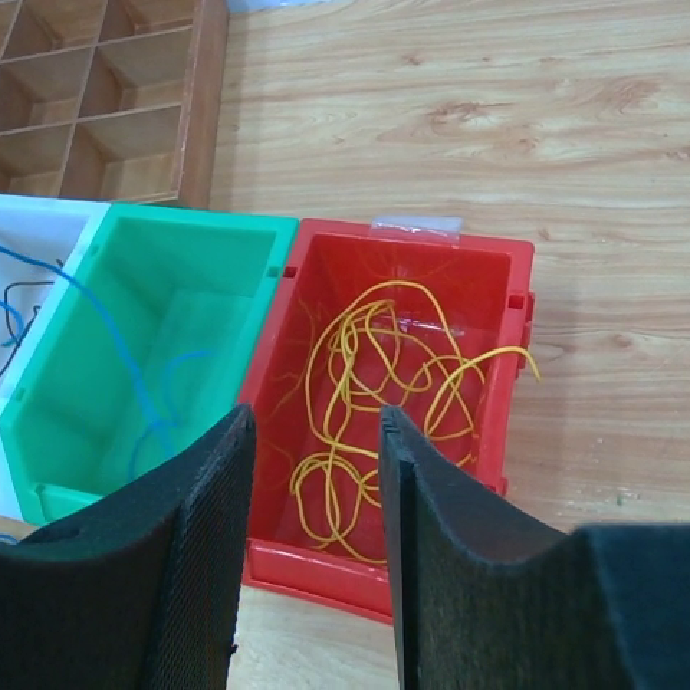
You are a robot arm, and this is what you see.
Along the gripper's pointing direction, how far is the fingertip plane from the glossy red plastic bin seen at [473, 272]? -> 5.7 in
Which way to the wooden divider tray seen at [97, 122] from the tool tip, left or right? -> left
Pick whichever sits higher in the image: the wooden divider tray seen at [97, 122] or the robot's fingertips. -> the wooden divider tray seen at [97, 122]
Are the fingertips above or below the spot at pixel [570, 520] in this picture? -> above
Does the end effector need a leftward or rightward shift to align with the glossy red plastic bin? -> right
